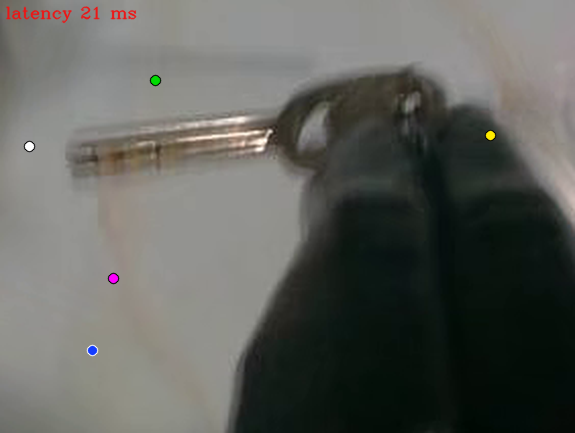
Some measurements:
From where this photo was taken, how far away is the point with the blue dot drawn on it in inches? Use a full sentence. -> The depth of the point with the blue dot drawn on it is 7.4 in.
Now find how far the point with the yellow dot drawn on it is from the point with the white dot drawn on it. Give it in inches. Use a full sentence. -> The straight-line distance between the point with the white dot drawn on it and the point with the yellow dot drawn on it is 4.8 in.
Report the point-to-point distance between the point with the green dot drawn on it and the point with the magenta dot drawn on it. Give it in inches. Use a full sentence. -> From the point with the green dot drawn on it to the point with the magenta dot drawn on it it is 1.7 in.
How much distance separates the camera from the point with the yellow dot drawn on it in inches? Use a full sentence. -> The estimated depth of the point with the yellow dot drawn on it from the camera is 3.4 in.
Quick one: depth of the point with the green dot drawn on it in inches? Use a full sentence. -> The range from the camera to the point with the green dot drawn on it is 7.1 in.
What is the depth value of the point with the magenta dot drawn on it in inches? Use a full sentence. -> The distance from the camera to the point with the magenta dot drawn on it is 7.3 in.
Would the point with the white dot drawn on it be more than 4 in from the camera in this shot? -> Yes
